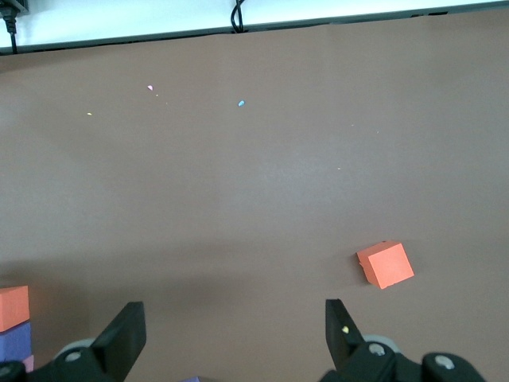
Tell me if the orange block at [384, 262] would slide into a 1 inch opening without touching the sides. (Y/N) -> N.
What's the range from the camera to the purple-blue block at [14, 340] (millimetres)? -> 528 millimetres.
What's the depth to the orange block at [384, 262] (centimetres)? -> 51.1 centimetres.
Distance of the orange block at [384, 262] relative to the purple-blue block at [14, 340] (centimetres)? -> 64.7 centimetres.
